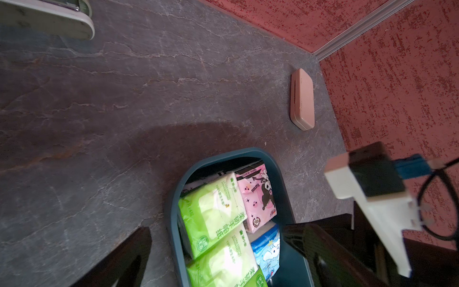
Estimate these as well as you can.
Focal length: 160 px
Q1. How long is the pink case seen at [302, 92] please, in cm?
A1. 17 centimeters.

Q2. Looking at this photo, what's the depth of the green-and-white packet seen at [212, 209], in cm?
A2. 16 centimeters.

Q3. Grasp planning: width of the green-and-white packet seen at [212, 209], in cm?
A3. 7 centimeters.

